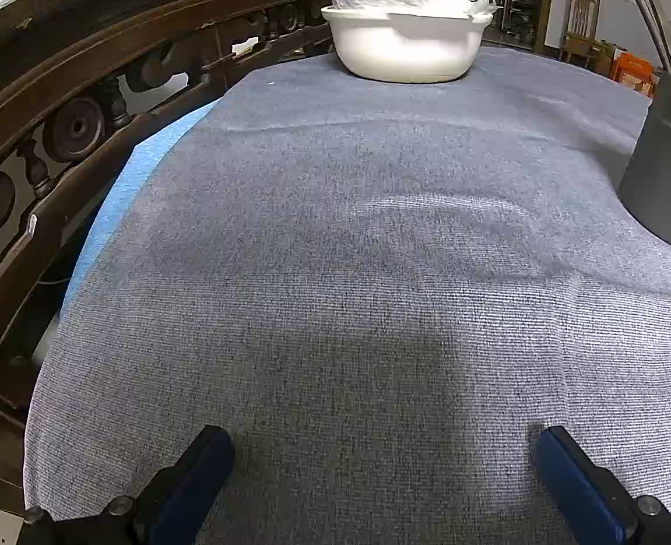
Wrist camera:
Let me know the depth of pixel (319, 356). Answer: ~5.0 inches
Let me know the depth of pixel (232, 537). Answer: ~3.3 inches
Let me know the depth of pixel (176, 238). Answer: ~7.2 inches
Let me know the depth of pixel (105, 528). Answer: ~2.0 inches
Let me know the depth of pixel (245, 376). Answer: ~4.9 inches
